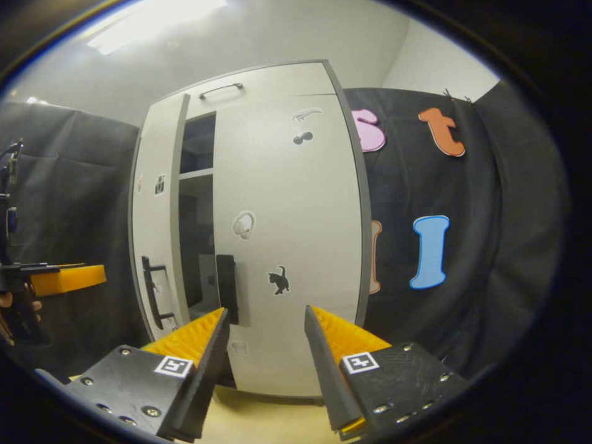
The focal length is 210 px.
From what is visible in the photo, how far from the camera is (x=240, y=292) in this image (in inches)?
12.85

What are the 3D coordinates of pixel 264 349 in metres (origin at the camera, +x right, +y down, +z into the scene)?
(-0.050, 0.283, 0.317)

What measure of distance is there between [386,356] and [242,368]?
42.2 cm

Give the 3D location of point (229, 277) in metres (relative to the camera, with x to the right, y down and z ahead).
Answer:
(-0.110, 0.109, 0.316)

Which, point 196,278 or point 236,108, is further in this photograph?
point 196,278

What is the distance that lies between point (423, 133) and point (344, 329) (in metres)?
0.83

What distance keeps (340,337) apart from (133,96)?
1.19 m

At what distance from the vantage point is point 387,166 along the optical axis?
641mm

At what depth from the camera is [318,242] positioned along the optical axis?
30.7 centimetres

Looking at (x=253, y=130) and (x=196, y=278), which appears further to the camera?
(x=196, y=278)

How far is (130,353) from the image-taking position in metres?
0.05

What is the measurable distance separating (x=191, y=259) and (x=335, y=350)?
25.97 inches

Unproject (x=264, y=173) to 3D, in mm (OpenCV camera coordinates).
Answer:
(-51, -93, 326)

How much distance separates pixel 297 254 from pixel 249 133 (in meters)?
0.26

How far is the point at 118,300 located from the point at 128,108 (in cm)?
100.5

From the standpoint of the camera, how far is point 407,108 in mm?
624

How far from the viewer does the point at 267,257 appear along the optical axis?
12.60 inches

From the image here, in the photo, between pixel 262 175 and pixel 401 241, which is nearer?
pixel 262 175

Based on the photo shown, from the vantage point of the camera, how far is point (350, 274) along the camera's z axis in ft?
0.97

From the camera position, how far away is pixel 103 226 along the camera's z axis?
52.8 cm

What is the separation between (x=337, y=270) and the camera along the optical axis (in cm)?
30.0

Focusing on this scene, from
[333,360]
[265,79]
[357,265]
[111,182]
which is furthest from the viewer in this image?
[111,182]

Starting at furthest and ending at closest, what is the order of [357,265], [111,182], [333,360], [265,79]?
[111,182]
[265,79]
[357,265]
[333,360]
